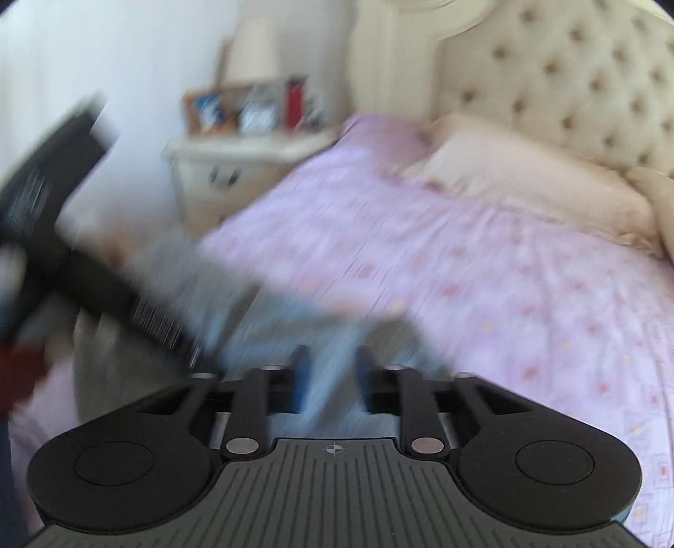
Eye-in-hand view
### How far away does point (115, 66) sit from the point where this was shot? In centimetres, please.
The depth of point (115, 66) is 59.4 centimeters.

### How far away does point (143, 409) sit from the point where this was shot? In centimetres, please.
The depth of point (143, 409) is 6.4 centimeters.

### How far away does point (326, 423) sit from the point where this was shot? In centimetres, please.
The depth of point (326, 423) is 18.7 centimeters.

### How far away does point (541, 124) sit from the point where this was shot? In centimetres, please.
The depth of point (541, 124) is 69.3 centimeters.

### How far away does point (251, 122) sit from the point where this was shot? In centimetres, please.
The depth of point (251, 122) is 90.6 centimeters.

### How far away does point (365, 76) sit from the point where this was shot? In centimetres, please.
The depth of point (365, 76) is 85.7 centimeters.

